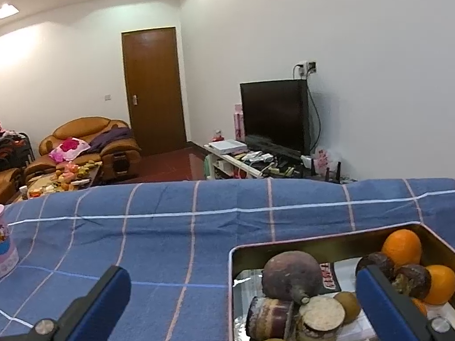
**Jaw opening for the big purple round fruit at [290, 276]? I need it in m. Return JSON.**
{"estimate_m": 0.049}

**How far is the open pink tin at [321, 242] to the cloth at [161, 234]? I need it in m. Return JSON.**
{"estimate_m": 0.179}

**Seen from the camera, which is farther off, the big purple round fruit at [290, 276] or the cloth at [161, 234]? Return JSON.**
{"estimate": "cloth"}

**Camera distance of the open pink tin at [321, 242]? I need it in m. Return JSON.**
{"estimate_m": 0.240}

